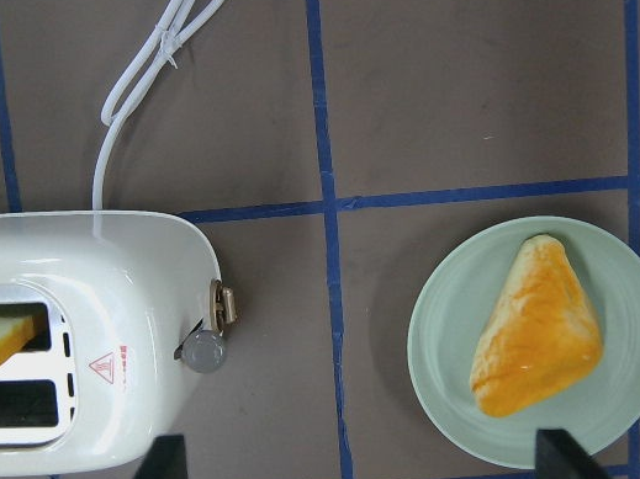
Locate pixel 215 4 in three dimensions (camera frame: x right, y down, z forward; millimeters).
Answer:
(-77, -173, 417)

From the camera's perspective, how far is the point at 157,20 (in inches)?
16.64

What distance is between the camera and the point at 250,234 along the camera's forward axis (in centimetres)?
44.7

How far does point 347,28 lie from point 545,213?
8.24 inches

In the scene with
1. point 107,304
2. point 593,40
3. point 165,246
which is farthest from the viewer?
point 593,40

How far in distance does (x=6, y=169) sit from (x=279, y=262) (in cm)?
22.3

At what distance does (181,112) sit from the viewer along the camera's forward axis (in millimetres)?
433

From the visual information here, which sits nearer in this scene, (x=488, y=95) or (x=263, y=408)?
(x=488, y=95)

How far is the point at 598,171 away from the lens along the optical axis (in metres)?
0.441

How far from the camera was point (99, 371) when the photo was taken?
297 mm

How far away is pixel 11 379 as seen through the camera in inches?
11.82

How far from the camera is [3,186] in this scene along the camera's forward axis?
17.33 inches

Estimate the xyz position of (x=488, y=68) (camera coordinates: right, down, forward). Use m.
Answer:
(0.128, -0.130, 0.430)

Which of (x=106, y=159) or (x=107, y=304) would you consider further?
(x=106, y=159)

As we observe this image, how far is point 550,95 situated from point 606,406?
25.1 cm

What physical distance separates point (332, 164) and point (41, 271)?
22.6 cm

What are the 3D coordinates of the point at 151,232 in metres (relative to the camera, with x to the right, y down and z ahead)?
(-0.110, -0.005, 0.372)

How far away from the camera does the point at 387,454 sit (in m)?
0.475

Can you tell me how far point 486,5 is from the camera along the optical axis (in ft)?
1.387

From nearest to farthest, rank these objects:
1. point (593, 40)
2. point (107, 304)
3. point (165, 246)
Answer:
point (107, 304)
point (165, 246)
point (593, 40)

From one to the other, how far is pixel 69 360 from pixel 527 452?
14.01 inches

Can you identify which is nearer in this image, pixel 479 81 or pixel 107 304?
pixel 107 304

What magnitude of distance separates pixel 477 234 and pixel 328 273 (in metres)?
0.119
